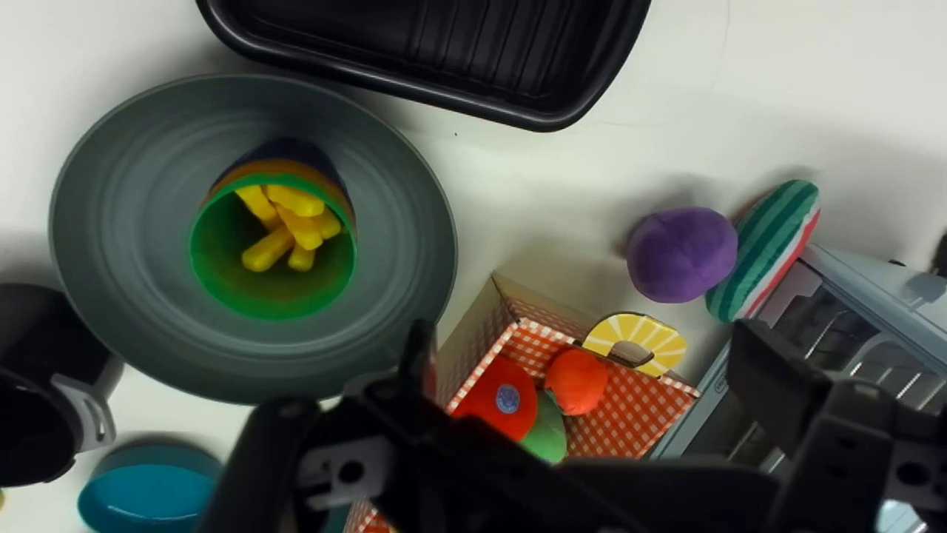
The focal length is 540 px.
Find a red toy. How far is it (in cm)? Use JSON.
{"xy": [504, 400], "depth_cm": 41.4}
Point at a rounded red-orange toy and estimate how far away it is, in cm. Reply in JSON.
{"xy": [578, 382], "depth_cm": 45.5}
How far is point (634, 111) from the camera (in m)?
0.39
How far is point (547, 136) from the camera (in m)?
0.39
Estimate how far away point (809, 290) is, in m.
0.43
